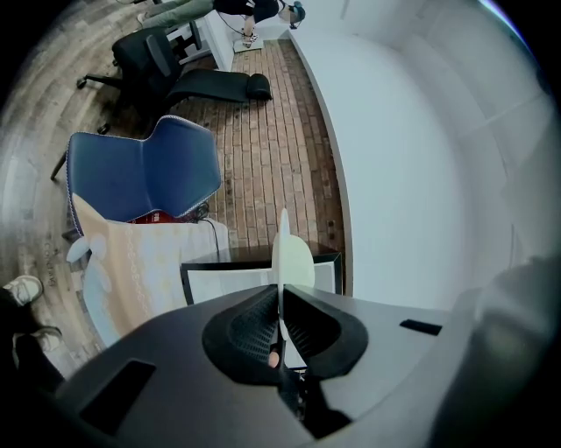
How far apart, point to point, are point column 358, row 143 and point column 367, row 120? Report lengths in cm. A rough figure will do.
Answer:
Roughly 22 cm in a straight line.
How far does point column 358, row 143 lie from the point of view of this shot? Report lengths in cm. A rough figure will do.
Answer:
Around 60 cm.
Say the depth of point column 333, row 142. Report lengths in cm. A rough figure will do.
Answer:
It's about 65 cm away.
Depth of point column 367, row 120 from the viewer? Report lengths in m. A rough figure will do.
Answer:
Point column 367, row 120 sits about 0.60 m away.
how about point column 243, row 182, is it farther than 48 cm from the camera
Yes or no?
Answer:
yes
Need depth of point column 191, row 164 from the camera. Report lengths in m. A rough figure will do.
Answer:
Roughly 0.48 m.
